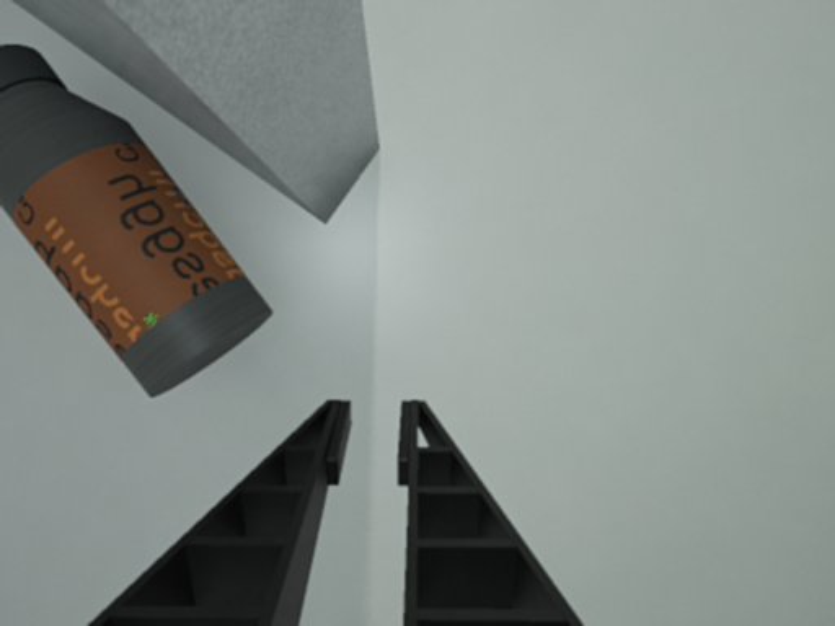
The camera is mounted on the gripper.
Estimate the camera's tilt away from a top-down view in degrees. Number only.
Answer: 2
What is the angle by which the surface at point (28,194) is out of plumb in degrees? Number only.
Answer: 71
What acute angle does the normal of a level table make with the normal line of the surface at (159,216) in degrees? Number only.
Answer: 47
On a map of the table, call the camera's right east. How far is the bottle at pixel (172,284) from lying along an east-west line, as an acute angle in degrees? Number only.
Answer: 53
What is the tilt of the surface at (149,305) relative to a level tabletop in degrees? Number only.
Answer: 2
